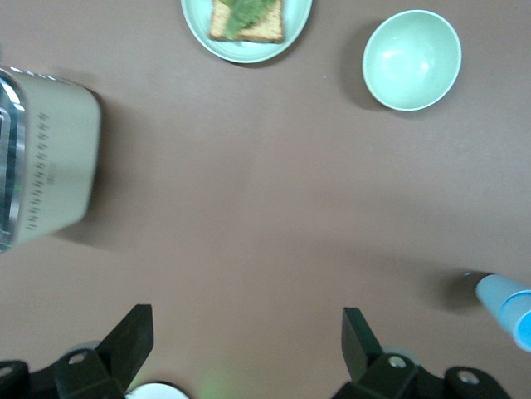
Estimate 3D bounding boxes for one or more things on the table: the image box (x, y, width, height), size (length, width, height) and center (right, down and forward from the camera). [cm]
mint green bowl: [363, 10, 98, 101], [13.1, 13.0, 5.3], [21.1, -20.3, 48.1] cm

